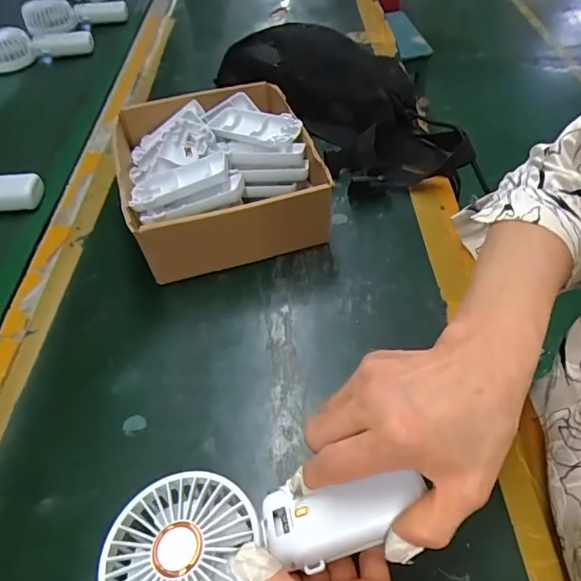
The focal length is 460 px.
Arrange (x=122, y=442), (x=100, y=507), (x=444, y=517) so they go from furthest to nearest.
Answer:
1. (x=122, y=442)
2. (x=100, y=507)
3. (x=444, y=517)

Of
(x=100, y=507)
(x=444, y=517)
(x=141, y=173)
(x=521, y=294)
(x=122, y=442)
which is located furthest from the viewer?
(x=141, y=173)

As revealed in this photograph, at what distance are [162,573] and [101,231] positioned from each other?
0.36 metres

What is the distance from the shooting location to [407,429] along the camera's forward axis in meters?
0.21

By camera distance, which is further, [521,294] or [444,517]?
[521,294]

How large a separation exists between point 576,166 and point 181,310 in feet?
1.06

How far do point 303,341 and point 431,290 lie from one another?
0.416ft

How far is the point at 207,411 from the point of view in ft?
1.13

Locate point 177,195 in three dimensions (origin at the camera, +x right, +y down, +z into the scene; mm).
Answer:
(-101, -85, 411)

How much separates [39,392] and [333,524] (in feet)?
0.83

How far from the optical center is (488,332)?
0.25 meters

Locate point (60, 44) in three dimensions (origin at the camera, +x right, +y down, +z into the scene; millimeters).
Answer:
(-408, -436, 826)

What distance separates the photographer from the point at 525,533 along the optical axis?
0.913ft

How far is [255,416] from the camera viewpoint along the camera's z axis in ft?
1.11

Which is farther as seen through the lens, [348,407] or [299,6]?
[299,6]

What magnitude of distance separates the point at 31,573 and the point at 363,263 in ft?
1.12

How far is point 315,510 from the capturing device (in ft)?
0.81

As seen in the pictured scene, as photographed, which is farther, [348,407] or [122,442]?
[122,442]

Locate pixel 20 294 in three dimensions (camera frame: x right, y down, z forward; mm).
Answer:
(-252, 4, 429)

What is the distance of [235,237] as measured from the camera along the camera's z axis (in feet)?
1.33

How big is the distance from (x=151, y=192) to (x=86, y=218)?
4.37 inches

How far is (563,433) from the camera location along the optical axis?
0.816 feet

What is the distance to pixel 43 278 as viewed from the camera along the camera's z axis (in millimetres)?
441
